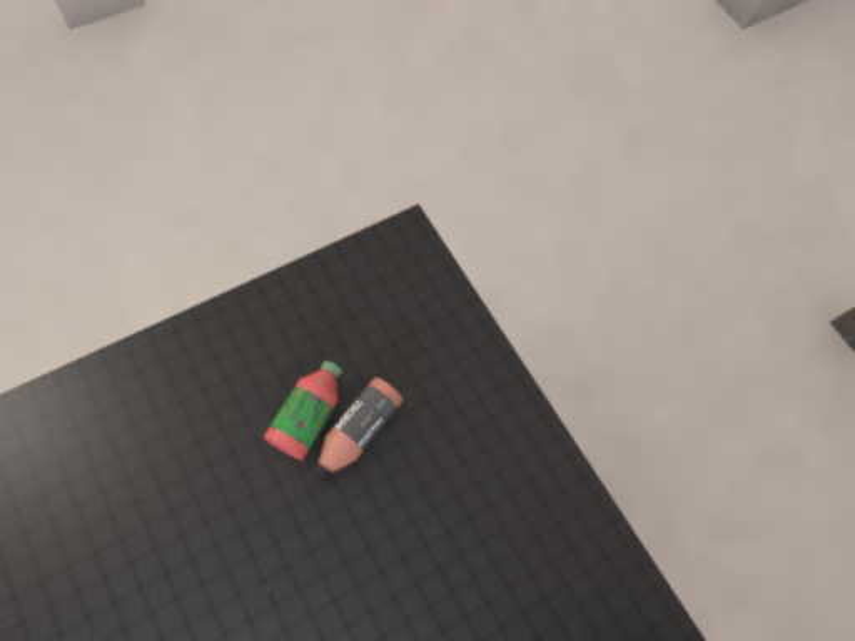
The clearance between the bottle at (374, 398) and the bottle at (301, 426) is 0.5in.
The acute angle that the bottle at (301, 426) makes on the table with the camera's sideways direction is 63 degrees.
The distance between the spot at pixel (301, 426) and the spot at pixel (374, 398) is 4.4in.
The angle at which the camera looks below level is 67 degrees.
